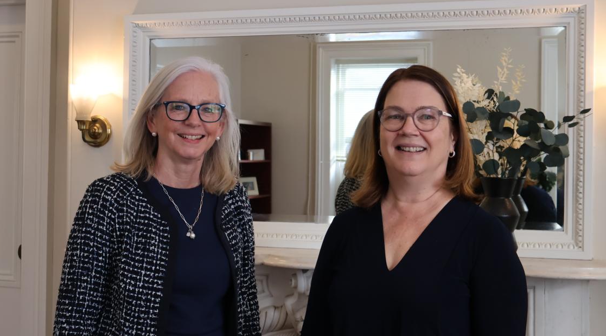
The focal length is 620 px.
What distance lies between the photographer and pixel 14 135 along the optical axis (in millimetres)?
3369

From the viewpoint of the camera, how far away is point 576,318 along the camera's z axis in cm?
255

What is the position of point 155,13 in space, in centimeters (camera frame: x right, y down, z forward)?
(-70, -74, 295)

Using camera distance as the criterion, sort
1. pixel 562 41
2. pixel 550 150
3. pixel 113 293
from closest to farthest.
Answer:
pixel 113 293
pixel 550 150
pixel 562 41

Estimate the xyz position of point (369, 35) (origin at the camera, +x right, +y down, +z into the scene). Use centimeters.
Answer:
(29, -59, 274)

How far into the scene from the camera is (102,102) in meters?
3.03

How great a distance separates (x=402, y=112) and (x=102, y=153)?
2039 millimetres

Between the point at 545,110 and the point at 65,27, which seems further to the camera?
the point at 65,27

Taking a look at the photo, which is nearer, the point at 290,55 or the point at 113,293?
the point at 113,293

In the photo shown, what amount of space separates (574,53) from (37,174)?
8.51 feet

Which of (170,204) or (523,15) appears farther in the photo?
(523,15)

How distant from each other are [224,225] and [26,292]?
194 centimetres

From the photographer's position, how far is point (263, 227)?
2.88 metres

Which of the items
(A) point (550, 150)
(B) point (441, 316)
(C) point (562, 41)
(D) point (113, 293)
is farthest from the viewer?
(C) point (562, 41)

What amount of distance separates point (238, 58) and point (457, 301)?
1.87 m

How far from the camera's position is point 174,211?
1712 millimetres

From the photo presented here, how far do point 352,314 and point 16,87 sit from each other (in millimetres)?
2705

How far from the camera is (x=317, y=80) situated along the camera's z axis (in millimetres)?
2814

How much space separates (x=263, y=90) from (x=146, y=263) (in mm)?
1399

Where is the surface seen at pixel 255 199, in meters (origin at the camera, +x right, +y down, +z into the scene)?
(-0.22, 0.14, 2.89)

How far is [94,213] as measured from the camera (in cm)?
160

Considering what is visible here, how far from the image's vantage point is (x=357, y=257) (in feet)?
4.63

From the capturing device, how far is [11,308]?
11.1 feet
